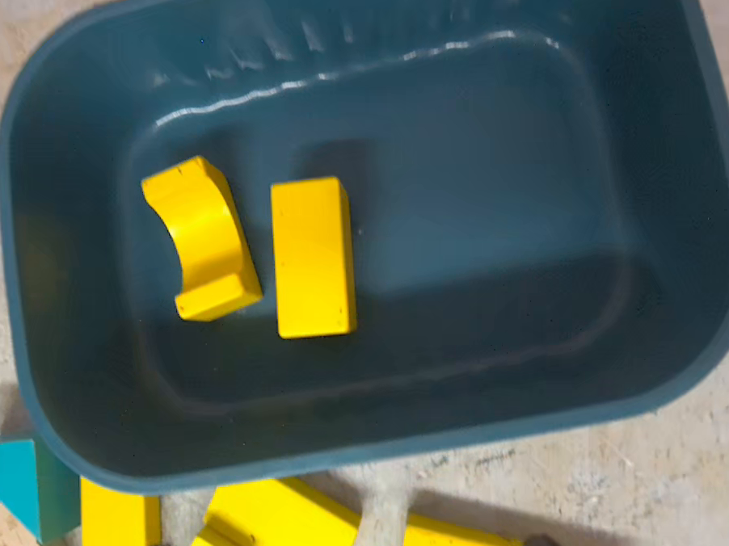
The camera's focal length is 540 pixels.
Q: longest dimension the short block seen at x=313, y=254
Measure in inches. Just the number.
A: 2.3
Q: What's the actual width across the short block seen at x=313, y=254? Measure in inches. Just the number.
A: 1.2
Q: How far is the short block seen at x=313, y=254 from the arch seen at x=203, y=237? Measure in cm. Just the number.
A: 5.2
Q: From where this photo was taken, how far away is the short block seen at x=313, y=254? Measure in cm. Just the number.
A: 21.6
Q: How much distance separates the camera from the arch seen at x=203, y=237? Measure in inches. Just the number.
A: 9.2
